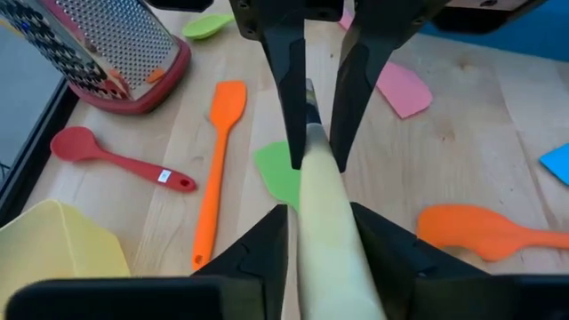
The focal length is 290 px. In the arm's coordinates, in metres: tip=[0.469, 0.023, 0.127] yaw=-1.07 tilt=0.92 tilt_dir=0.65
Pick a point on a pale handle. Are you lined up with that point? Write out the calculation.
Pale handle: pixel (328, 244)
Going straight down, the gripper lands at: (313, 213)
Error right in the image: about 0.006 m
Error up in the image: about -0.020 m
Image right, in the arm's axes = (cos(yaw), sin(yaw)) = (cos(-1.07), sin(-1.07)) = (0.480, -0.877)
Image up, in the arm's axes = (-sin(yaw), cos(yaw)) = (0.877, 0.480)
Move = error right * image right + error up * image up = 0.006 * (0.480, -0.877) + (-0.020) * (0.877, 0.480) = (-0.015, -0.015) m
Target = tip + move = (0.469, 0.023) + (-0.015, -0.015) = (0.454, 0.008) m
Distance to move = sqrt((-0.015)^2 + (-0.015)^2) = 0.021 m
Lined up (within 0.02 m)? 0.021 >= 0.02, so no
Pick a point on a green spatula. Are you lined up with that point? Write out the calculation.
Green spatula: pixel (277, 173)
Going straight down, the gripper lands at: (313, 213)
Error right in the image: about -0.045 m
Error up in the image: about 0.089 m
Image right, in the arm's axes = (cos(yaw), sin(yaw)) = (cos(-1.07), sin(-1.07)) = (0.480, -0.877)
Image up, in the arm's axes = (-sin(yaw), cos(yaw)) = (0.877, 0.480)
Move = error right * image right + error up * image up = -0.045 * (0.480, -0.877) + 0.089 * (0.877, 0.480) = (0.056, 0.082) m
Target = tip + move = (0.469, 0.023) + (0.056, 0.082) = (0.525, 0.105) m
Distance to move = sqrt(0.056^2 + 0.082^2) = 0.099 m
Lined up (within 0.02 m)? 0.099 >= 0.02, so no
